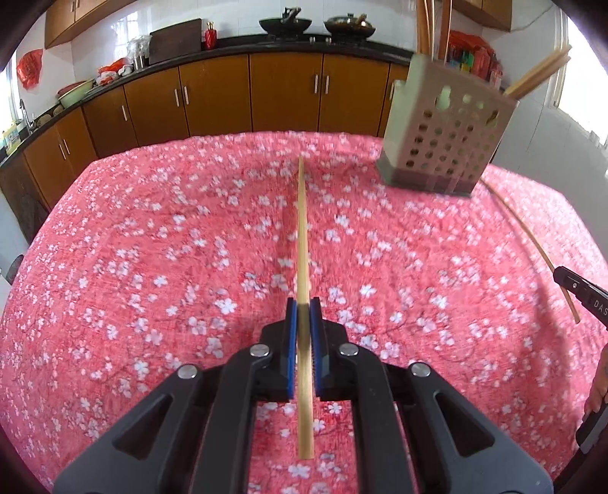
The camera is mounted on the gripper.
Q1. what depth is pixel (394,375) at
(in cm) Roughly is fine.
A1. 7

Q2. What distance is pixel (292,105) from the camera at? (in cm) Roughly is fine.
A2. 113

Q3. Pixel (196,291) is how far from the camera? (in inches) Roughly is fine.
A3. 6

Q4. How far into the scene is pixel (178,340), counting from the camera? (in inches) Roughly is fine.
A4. 5

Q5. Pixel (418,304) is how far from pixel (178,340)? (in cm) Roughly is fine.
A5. 16

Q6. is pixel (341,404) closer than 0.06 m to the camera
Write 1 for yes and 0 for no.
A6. 0

